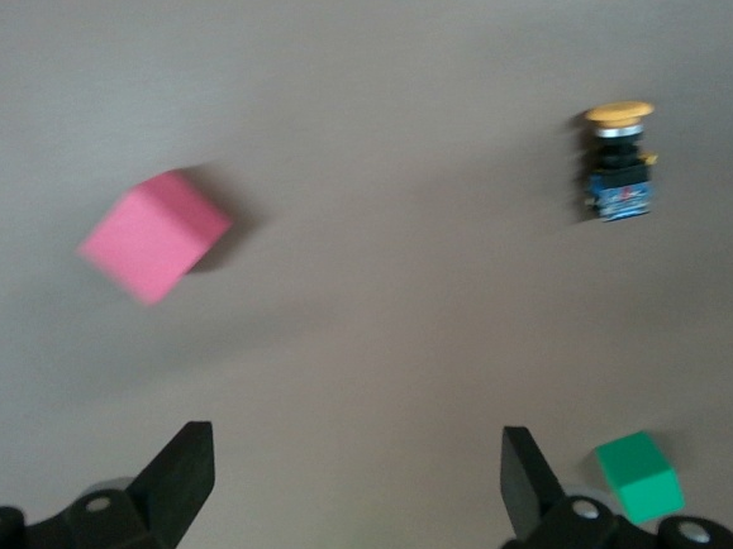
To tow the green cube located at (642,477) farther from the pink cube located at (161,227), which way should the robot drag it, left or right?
Right
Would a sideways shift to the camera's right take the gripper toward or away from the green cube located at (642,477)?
Toward
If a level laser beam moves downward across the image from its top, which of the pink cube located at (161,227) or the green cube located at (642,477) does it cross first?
The pink cube
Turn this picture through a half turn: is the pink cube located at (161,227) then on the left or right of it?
Right
